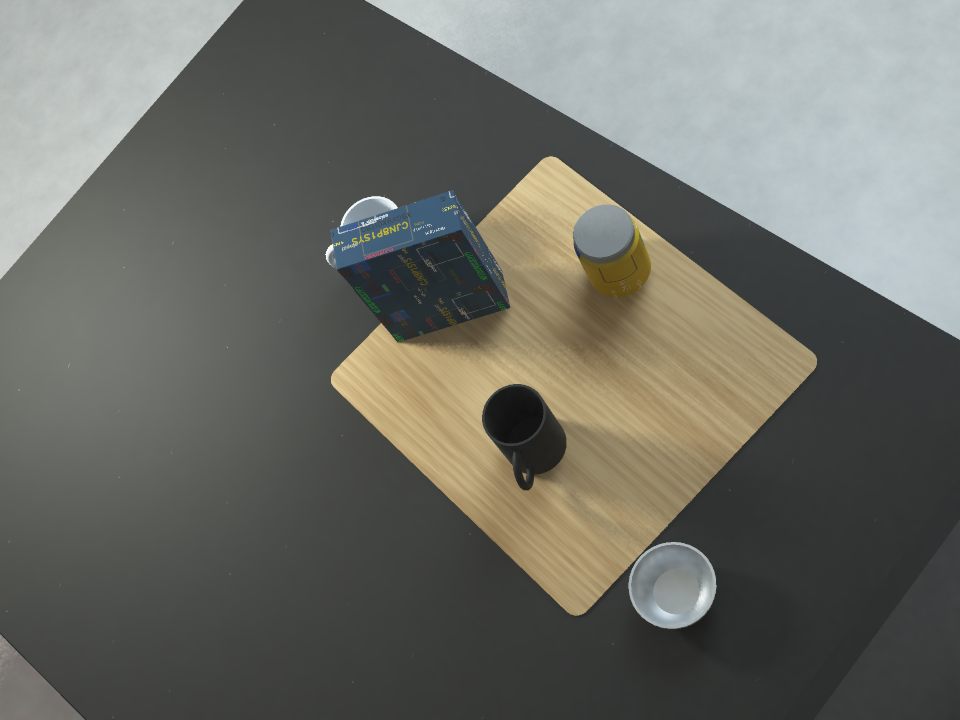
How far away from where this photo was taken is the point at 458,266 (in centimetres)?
180.7

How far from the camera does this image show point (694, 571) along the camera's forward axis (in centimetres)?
172.1

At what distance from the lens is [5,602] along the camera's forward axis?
1.97 m

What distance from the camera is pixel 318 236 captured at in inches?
81.10

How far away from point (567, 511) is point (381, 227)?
0.41 m

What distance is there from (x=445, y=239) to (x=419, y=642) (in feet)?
1.60

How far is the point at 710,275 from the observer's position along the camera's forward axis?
6.123ft

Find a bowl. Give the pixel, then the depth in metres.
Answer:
(672, 585), 1.725 metres

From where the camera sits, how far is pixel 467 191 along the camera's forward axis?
6.625 ft

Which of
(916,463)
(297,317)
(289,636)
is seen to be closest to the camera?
(916,463)

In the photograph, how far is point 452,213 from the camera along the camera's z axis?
174.5 cm

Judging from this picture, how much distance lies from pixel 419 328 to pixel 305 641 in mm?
426

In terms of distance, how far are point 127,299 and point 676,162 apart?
3.506ft

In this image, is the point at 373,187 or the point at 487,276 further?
the point at 373,187

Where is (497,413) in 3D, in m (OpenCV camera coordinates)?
(0.021, 0.065, 1.798)

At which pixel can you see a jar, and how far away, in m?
(611, 250), 1.794 m

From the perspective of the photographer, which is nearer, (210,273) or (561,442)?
(561,442)

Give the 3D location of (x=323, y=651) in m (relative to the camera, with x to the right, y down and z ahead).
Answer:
(-0.193, 0.360, 1.820)

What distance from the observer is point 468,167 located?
2.03 m
